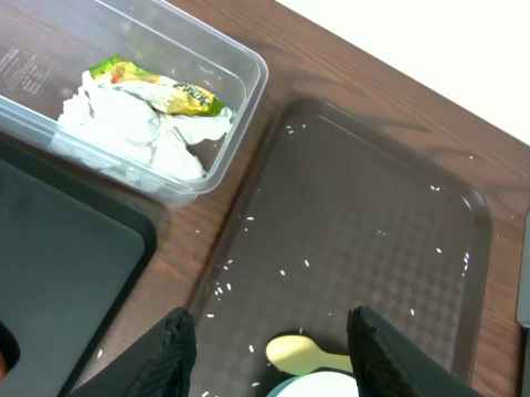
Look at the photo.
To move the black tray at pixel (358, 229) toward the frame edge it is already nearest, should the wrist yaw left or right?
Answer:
left
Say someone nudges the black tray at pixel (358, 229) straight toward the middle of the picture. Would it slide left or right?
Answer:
left
